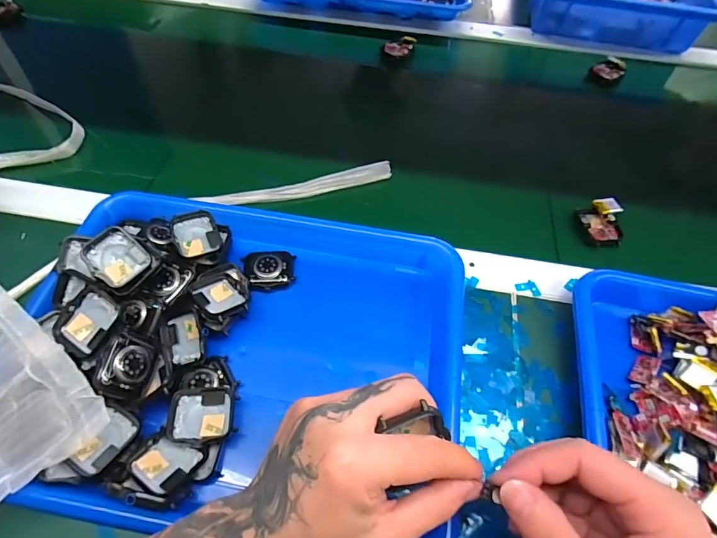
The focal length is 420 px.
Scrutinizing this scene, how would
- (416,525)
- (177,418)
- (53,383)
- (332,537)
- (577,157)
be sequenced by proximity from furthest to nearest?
(577,157) > (177,418) > (53,383) > (416,525) > (332,537)

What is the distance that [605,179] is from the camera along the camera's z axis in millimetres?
1300

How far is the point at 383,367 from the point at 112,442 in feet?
0.651

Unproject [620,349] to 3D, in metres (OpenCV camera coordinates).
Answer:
(0.213, 0.066, 0.350)

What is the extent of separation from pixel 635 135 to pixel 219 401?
1346 millimetres

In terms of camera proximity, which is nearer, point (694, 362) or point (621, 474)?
point (621, 474)

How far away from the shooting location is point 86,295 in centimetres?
29.2

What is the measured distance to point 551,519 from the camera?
196 millimetres

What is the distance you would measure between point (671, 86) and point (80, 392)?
4.483 ft

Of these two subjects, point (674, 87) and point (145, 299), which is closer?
point (145, 299)

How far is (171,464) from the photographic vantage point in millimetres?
272

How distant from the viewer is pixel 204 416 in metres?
0.291

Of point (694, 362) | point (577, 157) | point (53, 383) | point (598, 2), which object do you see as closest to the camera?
point (53, 383)

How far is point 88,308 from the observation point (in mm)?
296

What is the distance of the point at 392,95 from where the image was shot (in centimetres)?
125.2

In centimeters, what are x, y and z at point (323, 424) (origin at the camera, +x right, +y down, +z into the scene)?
(-1.7, 7.2, 19.4)

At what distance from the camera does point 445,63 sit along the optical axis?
2.212 feet

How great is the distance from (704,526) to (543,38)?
646mm

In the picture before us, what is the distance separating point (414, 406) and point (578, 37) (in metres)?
0.643

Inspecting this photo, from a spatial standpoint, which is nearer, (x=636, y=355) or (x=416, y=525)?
(x=416, y=525)

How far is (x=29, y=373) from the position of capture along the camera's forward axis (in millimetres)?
257

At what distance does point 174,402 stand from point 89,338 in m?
0.076

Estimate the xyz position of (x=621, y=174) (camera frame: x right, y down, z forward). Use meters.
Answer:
(0.771, -0.278, 1.260)
